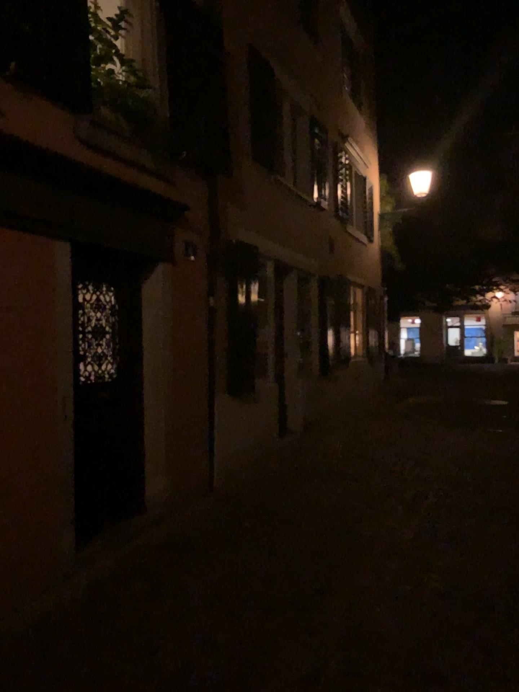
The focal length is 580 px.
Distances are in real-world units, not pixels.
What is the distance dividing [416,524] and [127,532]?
7.01ft

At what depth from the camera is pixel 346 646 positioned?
110 inches

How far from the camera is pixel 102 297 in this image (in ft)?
13.7

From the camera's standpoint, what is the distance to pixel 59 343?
11.5ft

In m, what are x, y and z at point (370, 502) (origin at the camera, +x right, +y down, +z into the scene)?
(0.95, 1.39, 4.92)

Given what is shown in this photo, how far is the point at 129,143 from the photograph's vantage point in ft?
13.5

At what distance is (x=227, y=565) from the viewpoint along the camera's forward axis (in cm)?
373

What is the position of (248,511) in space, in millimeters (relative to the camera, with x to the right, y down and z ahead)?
(-79, 1405, 4734)

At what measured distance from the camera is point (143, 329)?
4520 mm

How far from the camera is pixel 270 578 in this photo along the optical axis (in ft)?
11.6

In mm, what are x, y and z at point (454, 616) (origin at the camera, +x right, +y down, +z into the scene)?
(1015, 1441, 3012)

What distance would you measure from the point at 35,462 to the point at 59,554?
61cm

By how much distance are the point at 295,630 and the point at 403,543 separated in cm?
133

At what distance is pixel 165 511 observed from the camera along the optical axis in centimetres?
466

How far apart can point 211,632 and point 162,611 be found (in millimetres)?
357

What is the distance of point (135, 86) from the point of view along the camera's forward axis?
4109mm
